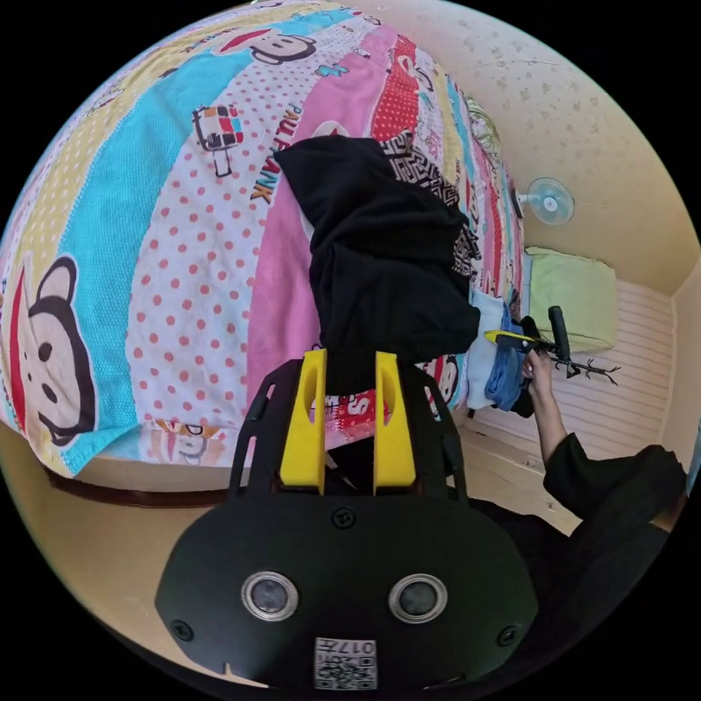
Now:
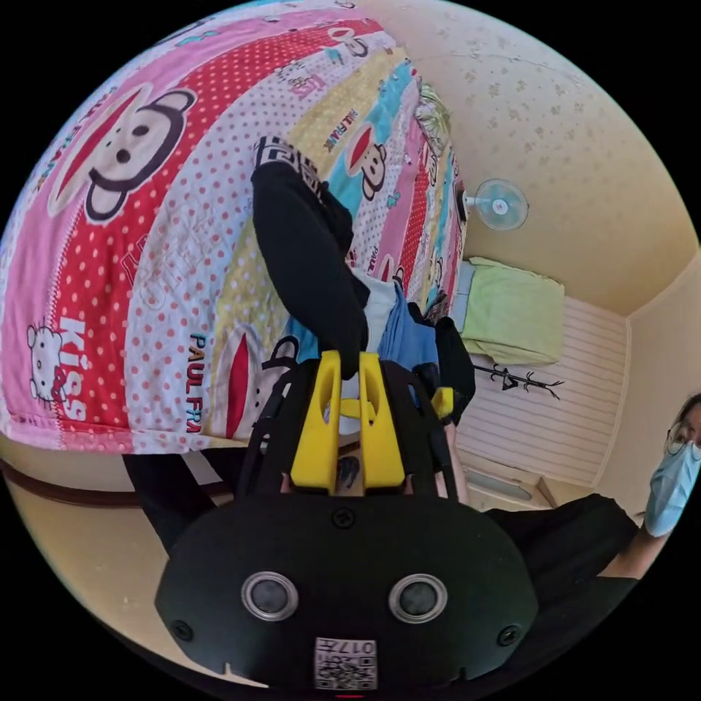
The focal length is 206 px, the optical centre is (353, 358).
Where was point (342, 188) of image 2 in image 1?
hidden
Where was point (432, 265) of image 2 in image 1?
[507, 269]
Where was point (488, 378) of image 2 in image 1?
[553, 367]
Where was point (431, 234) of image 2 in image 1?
[505, 242]
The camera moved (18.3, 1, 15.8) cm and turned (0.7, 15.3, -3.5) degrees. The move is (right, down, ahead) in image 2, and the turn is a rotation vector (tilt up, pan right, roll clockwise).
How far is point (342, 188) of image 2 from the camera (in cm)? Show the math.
Match in image 1: hidden, so can't triangulate
Depth by eye ≈ 27.6 cm
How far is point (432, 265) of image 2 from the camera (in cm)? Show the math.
Match in image 1: (507, 269)
Lens distortion: too large to triangulate
Depth by eye ≈ 67.5 cm
